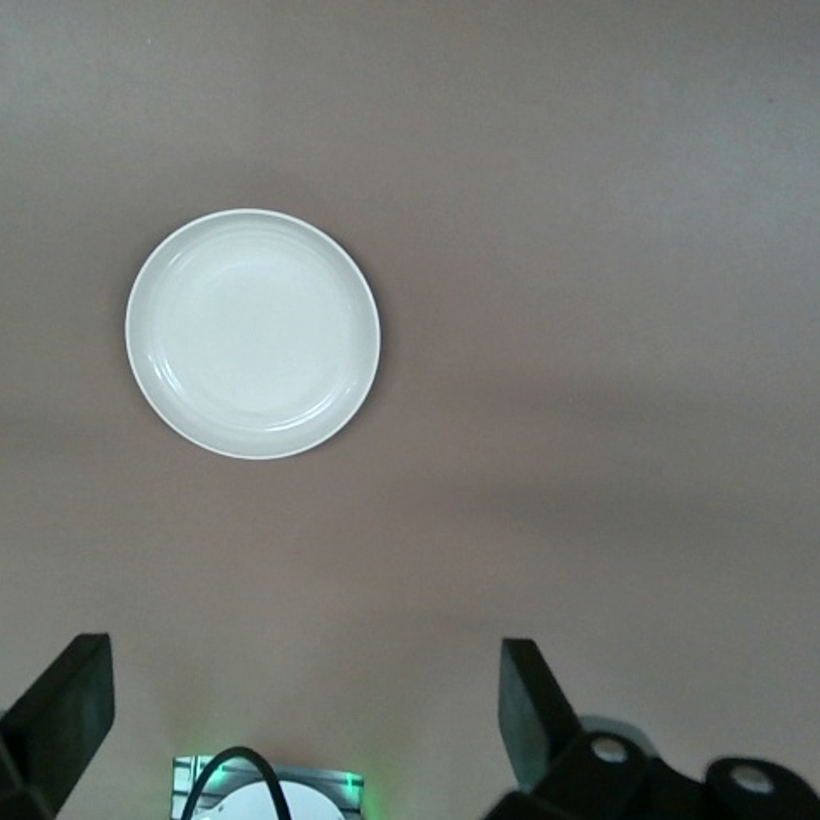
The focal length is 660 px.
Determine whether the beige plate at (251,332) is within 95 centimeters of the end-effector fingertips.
yes
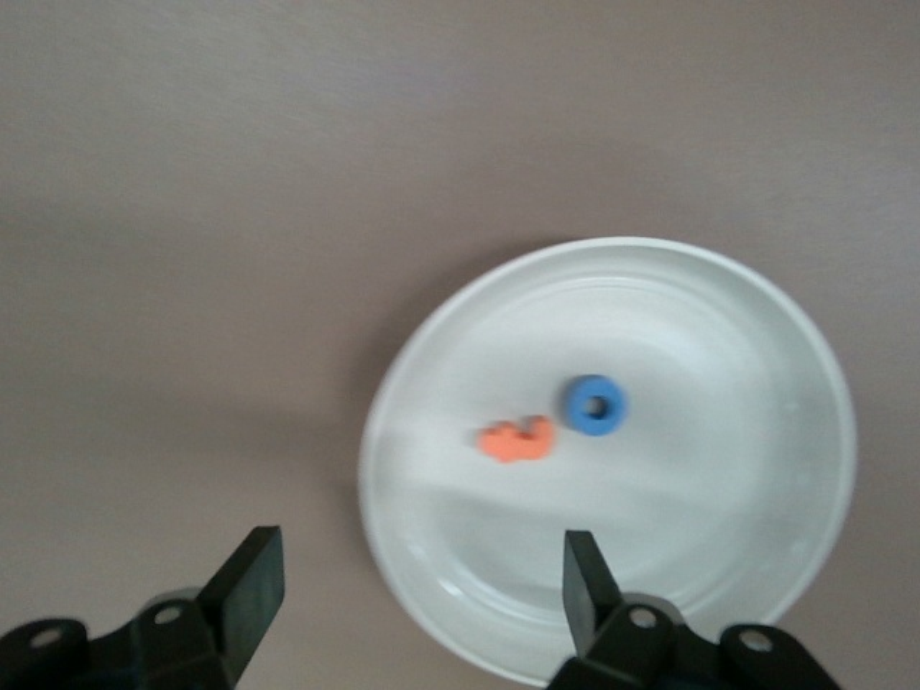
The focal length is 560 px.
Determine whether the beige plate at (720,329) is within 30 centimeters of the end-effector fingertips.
yes
